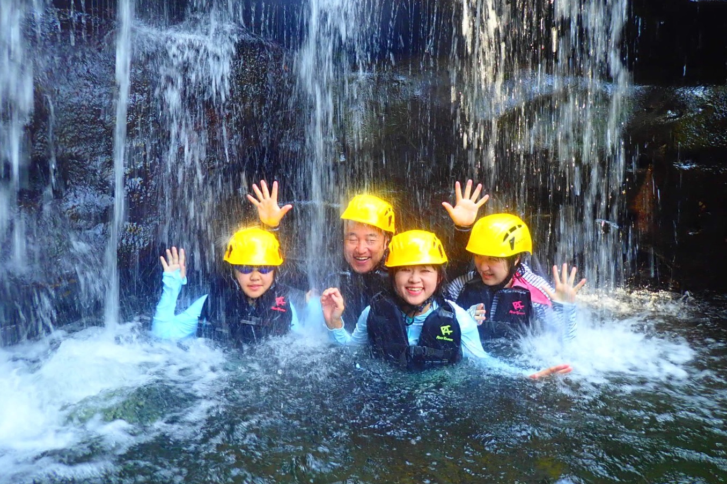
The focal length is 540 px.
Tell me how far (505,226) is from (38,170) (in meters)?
4.81

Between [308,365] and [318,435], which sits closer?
[318,435]

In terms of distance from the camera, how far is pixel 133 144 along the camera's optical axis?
239 inches

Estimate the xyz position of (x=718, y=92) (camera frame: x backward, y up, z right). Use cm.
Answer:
(-632, 178, 422)

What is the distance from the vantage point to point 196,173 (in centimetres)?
650

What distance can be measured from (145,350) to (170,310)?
435 millimetres

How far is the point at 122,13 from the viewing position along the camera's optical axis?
6.46 meters

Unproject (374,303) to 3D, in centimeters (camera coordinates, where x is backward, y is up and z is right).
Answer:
(-427, -49, 9)

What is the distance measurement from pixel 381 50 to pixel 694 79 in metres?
3.94

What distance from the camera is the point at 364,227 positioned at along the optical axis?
5.12 metres

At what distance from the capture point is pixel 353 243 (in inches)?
201

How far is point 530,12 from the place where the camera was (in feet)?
21.8

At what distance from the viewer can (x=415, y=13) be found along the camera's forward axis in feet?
22.9

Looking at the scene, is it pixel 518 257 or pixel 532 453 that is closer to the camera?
pixel 532 453

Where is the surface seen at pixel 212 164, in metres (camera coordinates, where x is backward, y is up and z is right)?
(-6.59, 0.94, -1.85)

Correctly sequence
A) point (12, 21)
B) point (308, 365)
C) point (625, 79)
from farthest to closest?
point (625, 79)
point (12, 21)
point (308, 365)

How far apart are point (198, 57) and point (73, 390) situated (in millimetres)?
4204

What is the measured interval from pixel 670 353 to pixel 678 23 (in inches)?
161

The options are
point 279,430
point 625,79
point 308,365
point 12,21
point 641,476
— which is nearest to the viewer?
point 641,476

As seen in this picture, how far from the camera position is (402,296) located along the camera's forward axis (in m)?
4.21

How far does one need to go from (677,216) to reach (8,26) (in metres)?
7.78

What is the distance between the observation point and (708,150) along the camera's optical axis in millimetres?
6264
